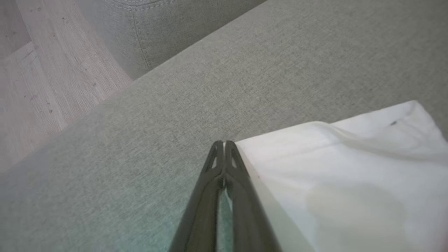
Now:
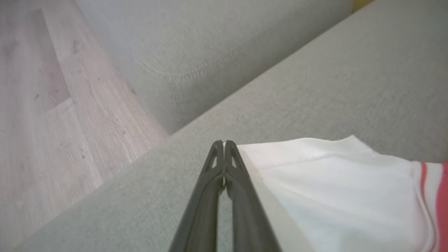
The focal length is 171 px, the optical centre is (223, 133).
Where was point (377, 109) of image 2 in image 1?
[401, 62]
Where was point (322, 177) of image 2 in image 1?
[315, 150]
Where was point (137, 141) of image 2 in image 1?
[110, 95]
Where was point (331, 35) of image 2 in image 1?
out of view
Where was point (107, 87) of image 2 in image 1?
[72, 29]
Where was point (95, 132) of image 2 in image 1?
[61, 83]
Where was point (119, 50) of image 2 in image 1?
out of view
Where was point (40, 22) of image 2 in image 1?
out of view
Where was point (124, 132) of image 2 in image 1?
[94, 84]
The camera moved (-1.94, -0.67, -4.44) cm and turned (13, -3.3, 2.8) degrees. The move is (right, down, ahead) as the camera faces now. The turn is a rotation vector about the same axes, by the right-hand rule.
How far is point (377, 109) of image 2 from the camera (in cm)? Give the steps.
Same point in image 1: (401, 62)
Lens distortion: too large to triangulate
Depth by eye ≈ 15.5 cm
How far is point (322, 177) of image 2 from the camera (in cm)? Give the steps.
Same point in image 1: (315, 150)
Lens distortion: small
With the camera's turn undone = (315, 150) rotated by (-13, 3.3, -2.8) degrees = (335, 187)
Parallax in x = 335 - 322 = 13 px
Pixels from centre = 335 - 223 = 112 px
Depth = (focal length × move right - pixels from centre × move ahead) / parallax = (171 × (-1.94) - 112 × (-4.44)) / 13 = (-331.74 - (-497.28)) / 13 = 165.54 / 13 = 12.7 cm
